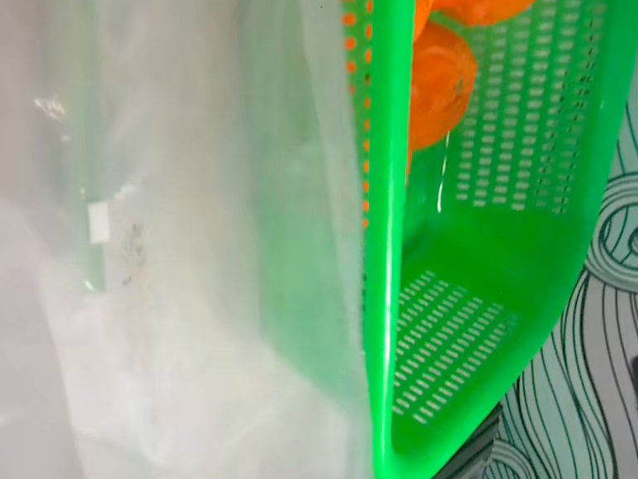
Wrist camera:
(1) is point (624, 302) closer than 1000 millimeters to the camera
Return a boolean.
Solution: true
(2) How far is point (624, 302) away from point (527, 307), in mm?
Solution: 327
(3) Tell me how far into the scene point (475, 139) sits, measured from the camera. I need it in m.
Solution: 0.432
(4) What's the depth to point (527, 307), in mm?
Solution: 409
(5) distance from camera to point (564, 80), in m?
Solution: 0.401
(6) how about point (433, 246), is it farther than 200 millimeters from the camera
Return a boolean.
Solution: true
